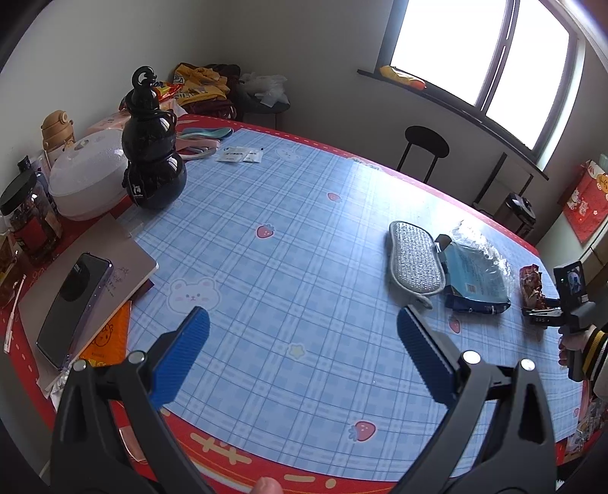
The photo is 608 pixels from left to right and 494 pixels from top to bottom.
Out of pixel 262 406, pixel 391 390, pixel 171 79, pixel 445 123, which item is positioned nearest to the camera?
pixel 262 406

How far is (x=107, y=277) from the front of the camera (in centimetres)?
22.0

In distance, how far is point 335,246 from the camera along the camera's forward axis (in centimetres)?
35.5

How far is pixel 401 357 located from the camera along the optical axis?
0.817 feet

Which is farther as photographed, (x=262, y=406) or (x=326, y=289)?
(x=326, y=289)

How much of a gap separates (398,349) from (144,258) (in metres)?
0.344

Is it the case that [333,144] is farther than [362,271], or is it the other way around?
[333,144]

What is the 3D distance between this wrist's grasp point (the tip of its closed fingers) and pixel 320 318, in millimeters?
151

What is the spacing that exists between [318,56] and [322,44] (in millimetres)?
75

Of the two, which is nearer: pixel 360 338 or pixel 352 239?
pixel 360 338

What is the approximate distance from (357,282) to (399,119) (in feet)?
3.852

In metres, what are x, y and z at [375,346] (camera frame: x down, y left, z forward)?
(0.124, -0.086, 0.256)

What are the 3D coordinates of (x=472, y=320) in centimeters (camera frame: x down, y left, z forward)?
(12.7, -28.0, 29.9)

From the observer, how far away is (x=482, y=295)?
1.028 ft

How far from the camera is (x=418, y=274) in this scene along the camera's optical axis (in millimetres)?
319

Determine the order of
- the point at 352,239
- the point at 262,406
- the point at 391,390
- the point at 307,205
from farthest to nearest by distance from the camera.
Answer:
the point at 307,205
the point at 352,239
the point at 391,390
the point at 262,406

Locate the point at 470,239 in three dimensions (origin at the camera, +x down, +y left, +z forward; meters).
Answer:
(-0.008, -0.310, 0.356)

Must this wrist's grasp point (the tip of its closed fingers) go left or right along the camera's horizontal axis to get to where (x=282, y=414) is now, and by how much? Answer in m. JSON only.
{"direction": "left", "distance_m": 0.022}

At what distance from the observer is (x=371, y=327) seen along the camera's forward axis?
273mm

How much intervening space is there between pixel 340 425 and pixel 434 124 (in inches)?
55.86

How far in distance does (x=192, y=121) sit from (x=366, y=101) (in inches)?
36.11

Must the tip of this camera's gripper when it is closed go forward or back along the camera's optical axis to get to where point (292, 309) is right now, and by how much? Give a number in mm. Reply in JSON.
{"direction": "forward", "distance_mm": 142}

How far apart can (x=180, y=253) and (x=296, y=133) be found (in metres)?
1.189

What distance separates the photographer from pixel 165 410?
0.525ft

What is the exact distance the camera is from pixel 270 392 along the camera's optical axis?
0.662 feet

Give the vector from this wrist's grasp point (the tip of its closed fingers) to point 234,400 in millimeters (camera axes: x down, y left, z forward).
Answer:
(122, 69, 57)

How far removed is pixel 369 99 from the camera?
105.3 cm
